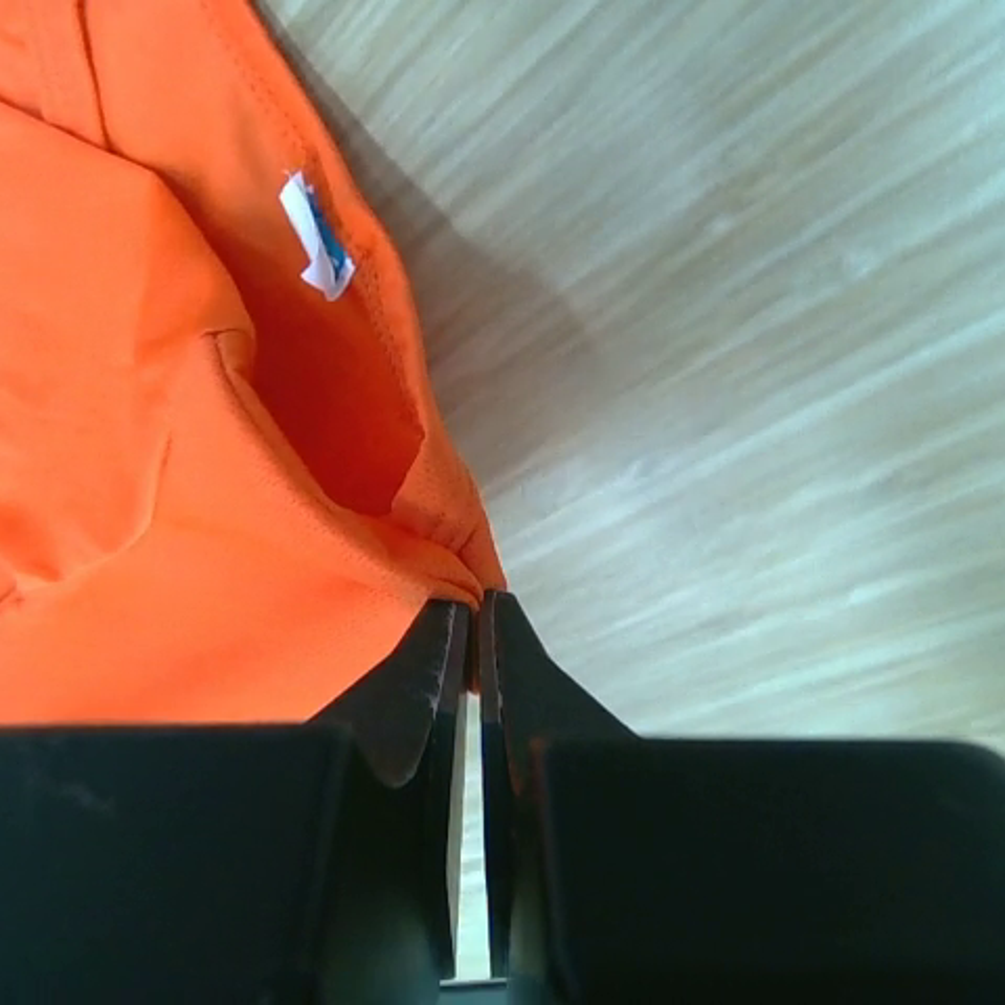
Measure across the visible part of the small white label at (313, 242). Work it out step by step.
Physical size ≈ 2.7 cm
Endpoints: (283, 188), (342, 294)
Apparent size = √((342 − 283)² + (294 − 188)²) = 121 px
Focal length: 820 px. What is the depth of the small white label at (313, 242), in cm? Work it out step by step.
Depth = focal length × physical size ÷ apparent size = 820 × 2.7 ÷ 121 = 18.3 cm
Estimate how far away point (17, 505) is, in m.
0.274
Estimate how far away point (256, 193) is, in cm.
19.1
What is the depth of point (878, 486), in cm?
17.4
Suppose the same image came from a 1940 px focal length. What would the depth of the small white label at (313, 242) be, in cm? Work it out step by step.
Depth = focal length × physical size ÷ apparent size = 1940 × 2.7 ÷ 121 = 43.3 cm
